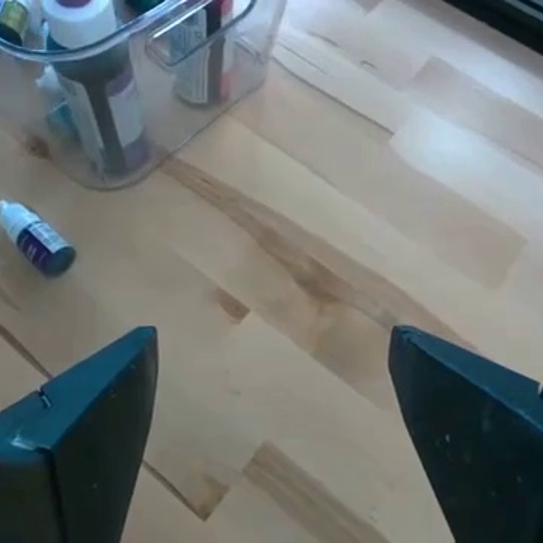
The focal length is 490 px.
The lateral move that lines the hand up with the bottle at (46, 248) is 0.104 metres to the left.
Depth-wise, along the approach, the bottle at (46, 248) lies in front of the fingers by 0.129 metres.
